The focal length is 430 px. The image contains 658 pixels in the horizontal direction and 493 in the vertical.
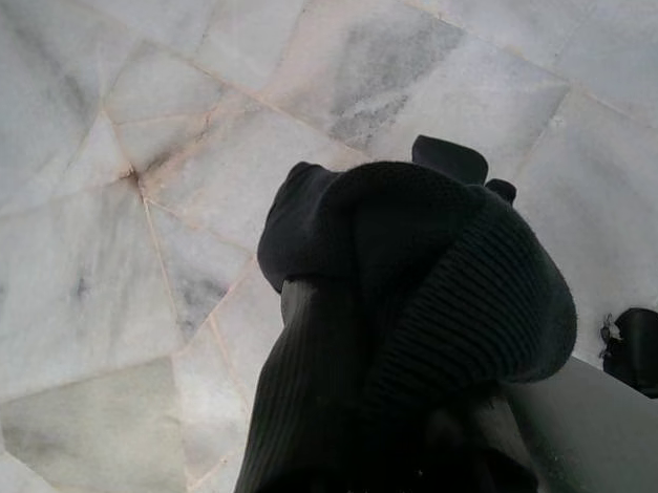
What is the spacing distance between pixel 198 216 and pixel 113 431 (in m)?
0.392

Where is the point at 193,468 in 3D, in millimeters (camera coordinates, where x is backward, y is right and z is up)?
(-692, -220, -362)

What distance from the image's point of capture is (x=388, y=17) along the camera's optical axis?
663 millimetres

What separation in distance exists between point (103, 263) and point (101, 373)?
0.188 m

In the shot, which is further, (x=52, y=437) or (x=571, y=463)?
(x=52, y=437)

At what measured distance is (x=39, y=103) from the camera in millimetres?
766

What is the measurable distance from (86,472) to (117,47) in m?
0.736

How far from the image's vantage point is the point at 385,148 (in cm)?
65.2

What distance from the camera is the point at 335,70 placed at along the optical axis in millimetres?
672

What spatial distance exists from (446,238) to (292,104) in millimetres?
661

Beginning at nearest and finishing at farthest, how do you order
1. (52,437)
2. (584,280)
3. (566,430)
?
(566,430) < (584,280) < (52,437)

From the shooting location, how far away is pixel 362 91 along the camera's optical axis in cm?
66.3

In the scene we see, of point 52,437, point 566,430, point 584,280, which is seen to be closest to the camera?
point 566,430

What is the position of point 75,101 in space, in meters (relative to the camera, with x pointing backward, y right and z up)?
(-0.754, -0.450, 0.258)

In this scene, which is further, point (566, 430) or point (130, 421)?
point (130, 421)

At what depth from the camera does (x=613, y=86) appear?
603mm

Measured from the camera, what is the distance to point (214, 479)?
0.686 meters

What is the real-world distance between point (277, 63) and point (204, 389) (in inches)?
21.37

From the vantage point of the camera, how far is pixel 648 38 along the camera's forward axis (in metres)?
0.598

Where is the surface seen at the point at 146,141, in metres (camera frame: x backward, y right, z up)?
(-0.725, -0.311, 0.179)

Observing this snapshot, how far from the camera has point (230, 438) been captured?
683 millimetres

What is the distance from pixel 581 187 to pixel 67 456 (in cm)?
93.5
